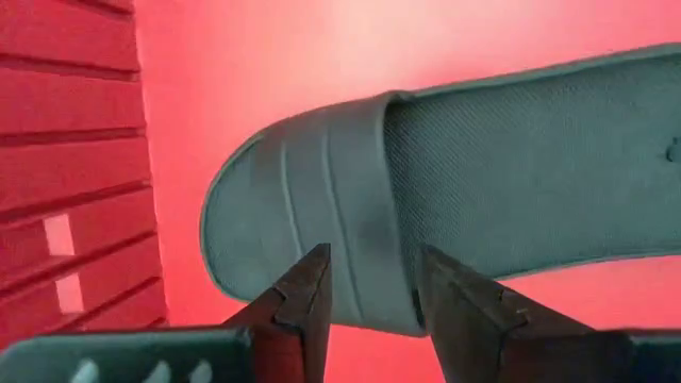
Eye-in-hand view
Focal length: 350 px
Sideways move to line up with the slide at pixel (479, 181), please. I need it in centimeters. right by 5.0 centimeters
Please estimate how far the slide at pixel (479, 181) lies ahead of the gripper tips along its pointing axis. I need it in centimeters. about 5.0 centimeters
